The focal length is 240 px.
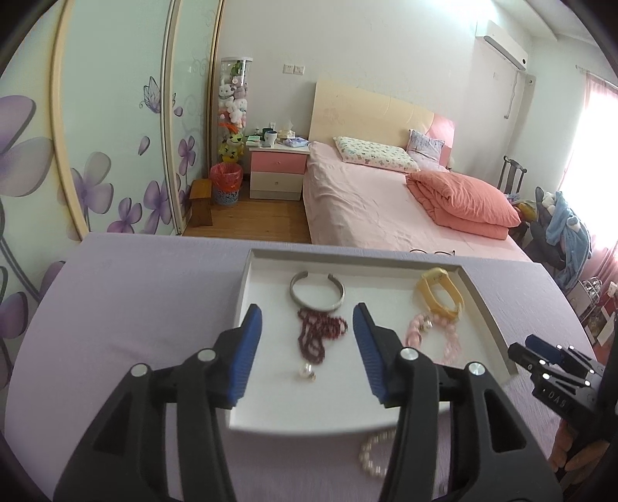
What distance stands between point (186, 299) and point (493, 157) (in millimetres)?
3373

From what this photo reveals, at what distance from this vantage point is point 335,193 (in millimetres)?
1229

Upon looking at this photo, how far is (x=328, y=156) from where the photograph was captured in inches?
66.21

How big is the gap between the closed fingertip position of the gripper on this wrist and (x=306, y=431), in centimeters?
9.7

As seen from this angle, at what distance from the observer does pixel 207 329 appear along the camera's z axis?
0.740 feet

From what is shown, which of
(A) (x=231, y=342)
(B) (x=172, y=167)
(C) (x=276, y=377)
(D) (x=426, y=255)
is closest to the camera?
(A) (x=231, y=342)

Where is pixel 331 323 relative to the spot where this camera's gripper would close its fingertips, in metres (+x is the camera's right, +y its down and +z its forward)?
(0.026, 0.042, 0.117)

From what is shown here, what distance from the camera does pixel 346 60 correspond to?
1.517 metres

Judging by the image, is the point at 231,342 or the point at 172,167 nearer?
the point at 231,342

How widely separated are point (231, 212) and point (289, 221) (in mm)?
452

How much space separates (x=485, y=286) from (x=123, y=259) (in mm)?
612

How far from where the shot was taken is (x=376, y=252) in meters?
0.373

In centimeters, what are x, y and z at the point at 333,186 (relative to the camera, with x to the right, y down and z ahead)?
(14.5, -36.5, 129.6)

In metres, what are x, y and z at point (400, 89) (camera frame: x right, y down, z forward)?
(0.850, -1.493, 1.693)

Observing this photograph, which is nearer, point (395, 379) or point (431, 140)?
point (395, 379)

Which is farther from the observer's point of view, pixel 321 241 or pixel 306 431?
pixel 321 241

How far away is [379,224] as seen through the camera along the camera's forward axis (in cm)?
104.2

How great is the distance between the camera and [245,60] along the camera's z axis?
1326mm

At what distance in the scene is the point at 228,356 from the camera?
0.076m

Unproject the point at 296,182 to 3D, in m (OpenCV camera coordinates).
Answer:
(-0.098, -0.559, 1.860)

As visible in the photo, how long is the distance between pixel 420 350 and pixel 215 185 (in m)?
1.757

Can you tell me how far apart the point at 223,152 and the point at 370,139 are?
1288 millimetres

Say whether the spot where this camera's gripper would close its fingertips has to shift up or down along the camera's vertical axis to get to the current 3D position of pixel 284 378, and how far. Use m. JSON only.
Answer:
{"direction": "down", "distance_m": 0.084}

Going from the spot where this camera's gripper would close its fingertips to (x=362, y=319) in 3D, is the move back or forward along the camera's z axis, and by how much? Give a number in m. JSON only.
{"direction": "back", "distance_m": 0.027}

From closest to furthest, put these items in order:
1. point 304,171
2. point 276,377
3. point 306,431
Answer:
point 306,431 → point 276,377 → point 304,171

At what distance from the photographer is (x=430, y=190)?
49.86 inches

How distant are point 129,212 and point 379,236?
1103mm
